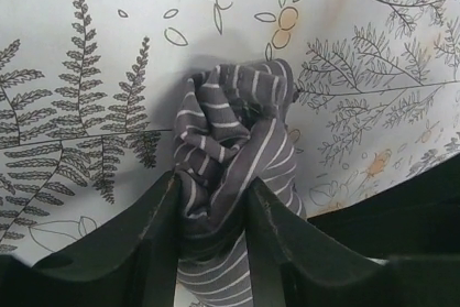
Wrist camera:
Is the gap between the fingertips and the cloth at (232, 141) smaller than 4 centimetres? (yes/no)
Yes.
